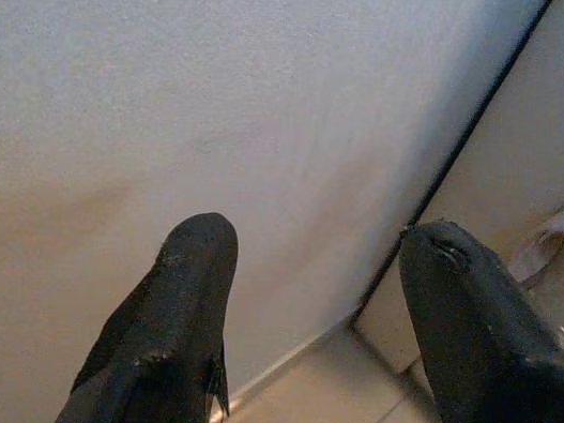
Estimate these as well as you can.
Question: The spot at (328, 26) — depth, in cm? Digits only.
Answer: 24.9

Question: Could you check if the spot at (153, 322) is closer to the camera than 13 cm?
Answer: Yes.

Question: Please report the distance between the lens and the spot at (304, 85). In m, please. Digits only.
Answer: 0.273

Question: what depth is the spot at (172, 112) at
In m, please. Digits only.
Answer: 0.219

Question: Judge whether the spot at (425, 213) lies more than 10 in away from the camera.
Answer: Yes.

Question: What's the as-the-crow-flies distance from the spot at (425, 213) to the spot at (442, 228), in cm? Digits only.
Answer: 60.0

